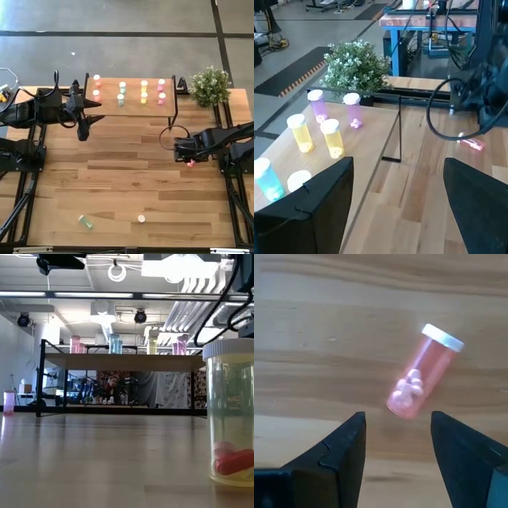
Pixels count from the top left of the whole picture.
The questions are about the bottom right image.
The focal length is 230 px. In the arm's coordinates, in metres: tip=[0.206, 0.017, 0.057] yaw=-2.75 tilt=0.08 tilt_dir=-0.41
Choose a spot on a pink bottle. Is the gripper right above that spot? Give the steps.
Pink bottle: pixel (422, 372)
Where the gripper would land: (399, 377)
Offset right in the picture: about 0.017 m
Offset up in the picture: about 0.005 m
Picture right, in the arm's axes = (cos(yaw), sin(yaw)) = (cos(-2.75), sin(-2.75)) = (-0.924, -0.382)
Picture up, in the arm's axes = (-sin(yaw), cos(yaw)) = (0.382, -0.924)
Move = offset right * picture right + offset up * picture up = 0.017 * (-0.924, -0.382) + 0.005 * (0.382, -0.924) = (-0.014, -0.011) m
Target = tip + move = (0.206, 0.017) + (-0.014, -0.011) = (0.192, 0.006) m
Distance to move = sqrt((-0.014)^2 + (-0.011)^2) = 0.018 m
Lined up (within 0.02 m)? 0.018 < 0.02, so yes
